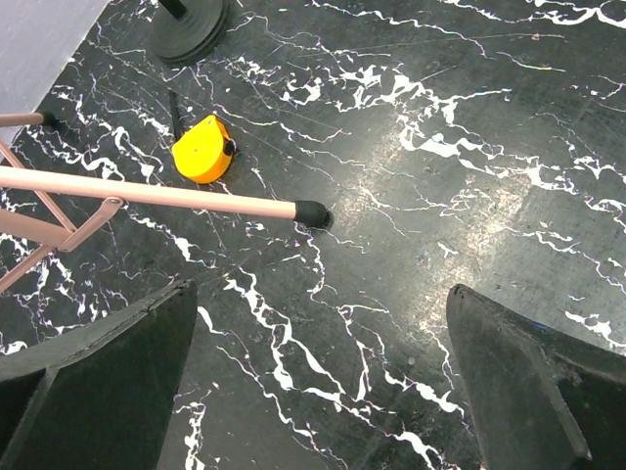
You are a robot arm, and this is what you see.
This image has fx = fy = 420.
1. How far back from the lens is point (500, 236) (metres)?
About 0.295m
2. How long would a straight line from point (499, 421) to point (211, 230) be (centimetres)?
About 33.5cm
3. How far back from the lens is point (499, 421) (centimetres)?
About 10.3cm
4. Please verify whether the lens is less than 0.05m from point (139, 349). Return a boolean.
False
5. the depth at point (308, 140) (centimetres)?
About 38.5cm
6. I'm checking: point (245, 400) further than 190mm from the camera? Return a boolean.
True
